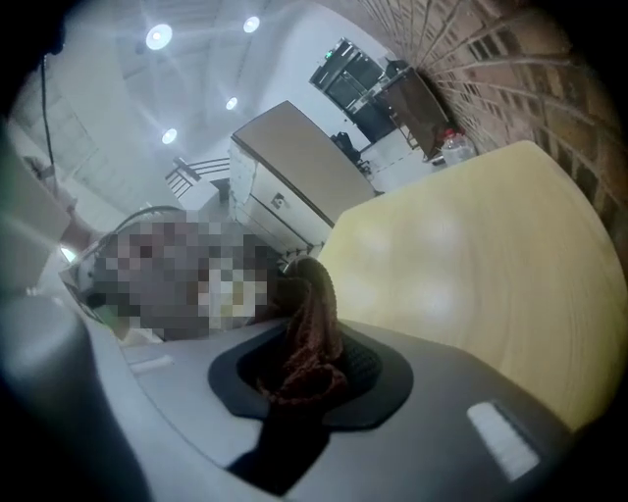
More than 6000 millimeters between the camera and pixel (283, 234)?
No.
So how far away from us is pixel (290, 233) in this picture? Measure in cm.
259.4 centimeters.
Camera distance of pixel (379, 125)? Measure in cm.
329.9 centimeters.
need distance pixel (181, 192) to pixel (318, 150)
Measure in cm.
417.3 centimeters.
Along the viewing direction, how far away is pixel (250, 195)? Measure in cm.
211.4 centimeters.
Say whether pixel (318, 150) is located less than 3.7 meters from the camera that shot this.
Yes.
